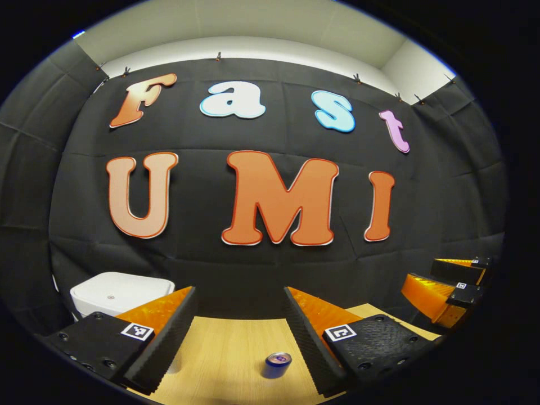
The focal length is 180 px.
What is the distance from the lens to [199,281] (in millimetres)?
539

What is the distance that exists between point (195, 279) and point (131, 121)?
2.500ft

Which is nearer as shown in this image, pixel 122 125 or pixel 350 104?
pixel 122 125

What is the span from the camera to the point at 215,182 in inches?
21.44

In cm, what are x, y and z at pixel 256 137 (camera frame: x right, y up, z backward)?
(-4.0, 25.0, -57.3)

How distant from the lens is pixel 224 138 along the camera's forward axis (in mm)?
556

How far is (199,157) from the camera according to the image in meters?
0.534

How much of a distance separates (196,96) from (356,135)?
0.656 m

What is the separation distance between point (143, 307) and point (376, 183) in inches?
29.18

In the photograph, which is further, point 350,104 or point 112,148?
point 350,104

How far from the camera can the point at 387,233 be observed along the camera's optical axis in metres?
0.621

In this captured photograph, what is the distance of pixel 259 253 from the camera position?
0.570m

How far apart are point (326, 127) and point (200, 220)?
0.595 m

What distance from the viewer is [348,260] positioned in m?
0.604

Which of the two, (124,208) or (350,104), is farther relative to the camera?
(350,104)

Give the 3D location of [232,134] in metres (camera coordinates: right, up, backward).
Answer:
(-0.119, 0.262, -0.560)

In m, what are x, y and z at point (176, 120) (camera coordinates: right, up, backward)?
(-0.332, 0.352, -0.537)

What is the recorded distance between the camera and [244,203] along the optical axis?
544 mm

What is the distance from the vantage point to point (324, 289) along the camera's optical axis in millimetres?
601

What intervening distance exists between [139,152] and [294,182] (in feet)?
1.867

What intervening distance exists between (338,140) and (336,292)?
666 mm
